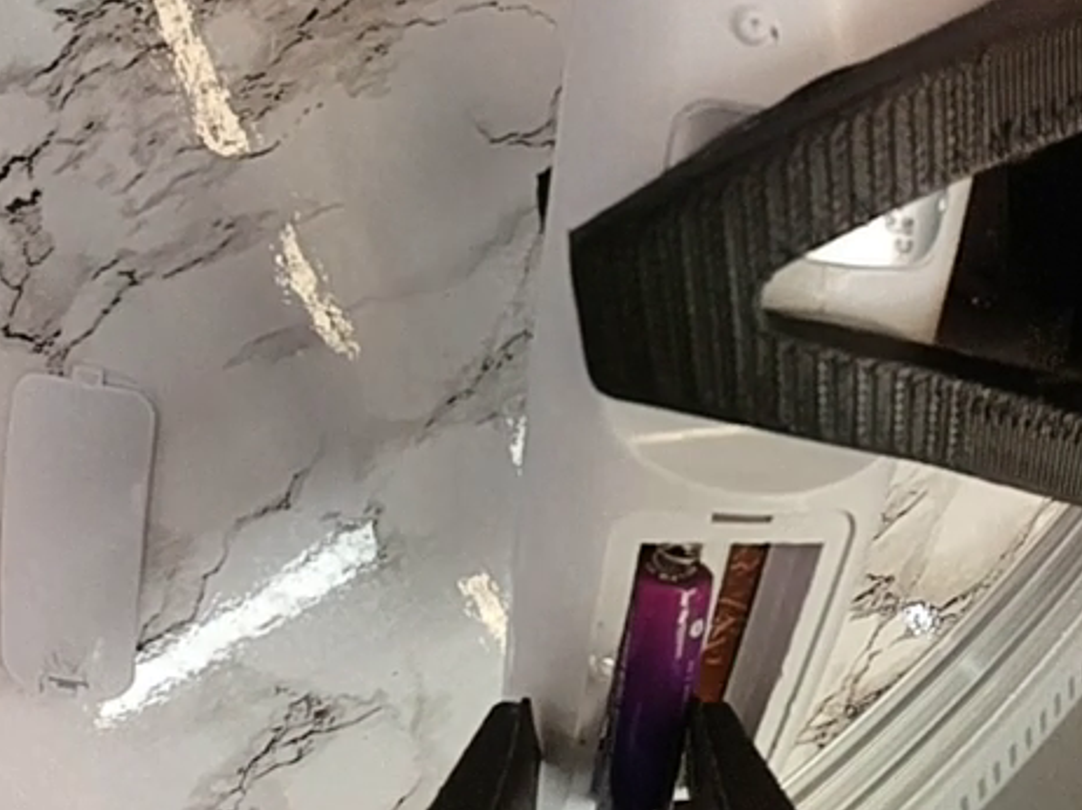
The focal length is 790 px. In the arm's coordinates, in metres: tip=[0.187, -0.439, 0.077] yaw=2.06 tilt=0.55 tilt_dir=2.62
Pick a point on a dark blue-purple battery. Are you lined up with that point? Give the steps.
Dark blue-purple battery: pixel (659, 666)
Spot straight below the gripper: (610, 736)
Gap right in the image: about 0.002 m
Gap up in the image: about 0.015 m
Image right, in the arm's axes = (cos(yaw), sin(yaw)) = (cos(2.06), sin(2.06)) = (-0.470, 0.883)
Image up, in the arm's axes = (-sin(yaw), cos(yaw)) = (-0.883, -0.470)
Move = gap right * image right + gap up * image up = 0.002 * (-0.470, 0.883) + 0.015 * (-0.883, -0.470) = (-0.014, -0.005) m
Target = tip + move = (0.187, -0.439) + (-0.014, -0.005) = (0.173, -0.444) m
Length of the move = sqrt((-0.014)^2 + (-0.005)^2) = 0.015 m
Lined up (within 0.02 m)? 0.015 < 0.02, so yes
